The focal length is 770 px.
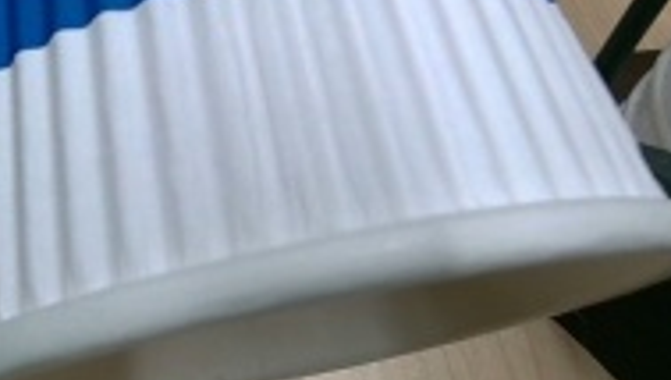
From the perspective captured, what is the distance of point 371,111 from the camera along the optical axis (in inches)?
1.99

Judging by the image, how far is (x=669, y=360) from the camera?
82 millimetres

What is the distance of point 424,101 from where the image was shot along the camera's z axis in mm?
51

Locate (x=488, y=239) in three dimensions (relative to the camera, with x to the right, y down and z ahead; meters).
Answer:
(0.009, 0.003, 0.049)

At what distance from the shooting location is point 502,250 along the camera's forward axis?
50mm

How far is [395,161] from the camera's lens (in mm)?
49

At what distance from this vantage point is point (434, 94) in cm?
5.2

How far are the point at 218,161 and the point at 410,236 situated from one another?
13mm

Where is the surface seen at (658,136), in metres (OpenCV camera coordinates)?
(0.070, -0.012, 0.185)

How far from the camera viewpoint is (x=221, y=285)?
0.046 m

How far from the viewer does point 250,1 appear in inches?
2.10

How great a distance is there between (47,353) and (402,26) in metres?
0.032

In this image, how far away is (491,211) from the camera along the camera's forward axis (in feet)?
0.163

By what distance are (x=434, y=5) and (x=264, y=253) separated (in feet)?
0.073

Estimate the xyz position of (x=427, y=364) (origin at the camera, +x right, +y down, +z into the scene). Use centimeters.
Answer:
(2.1, 4.1, 19.4)

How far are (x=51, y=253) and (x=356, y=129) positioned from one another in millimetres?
22
